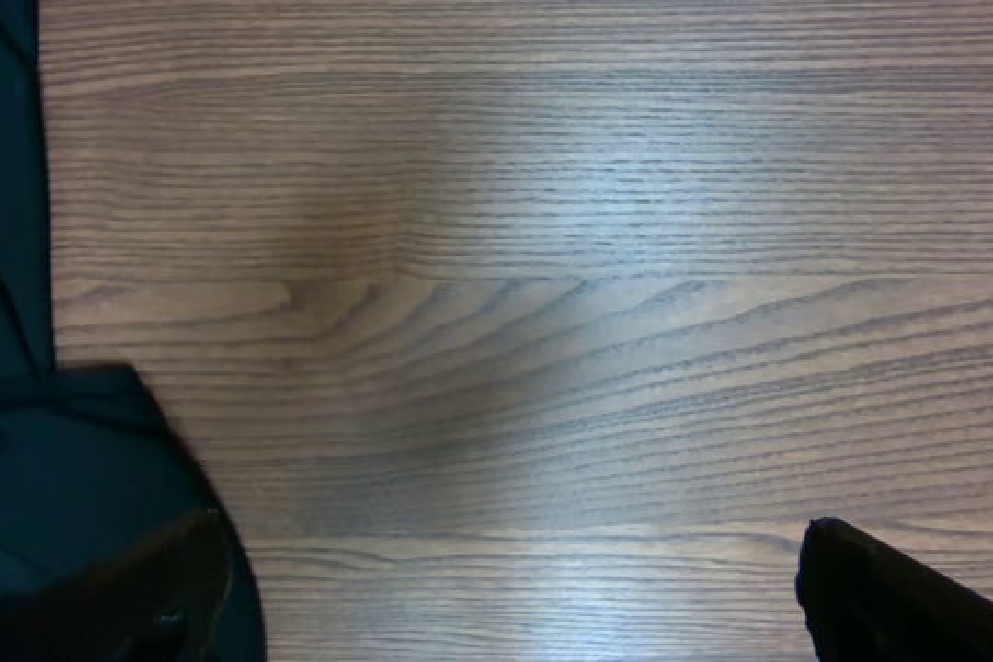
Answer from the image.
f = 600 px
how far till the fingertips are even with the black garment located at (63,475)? 5.4 in in the pointing direction.
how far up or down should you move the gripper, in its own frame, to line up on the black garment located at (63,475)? It's 4.0 in down in the gripper's frame.
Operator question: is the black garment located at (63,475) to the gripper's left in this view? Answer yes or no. yes
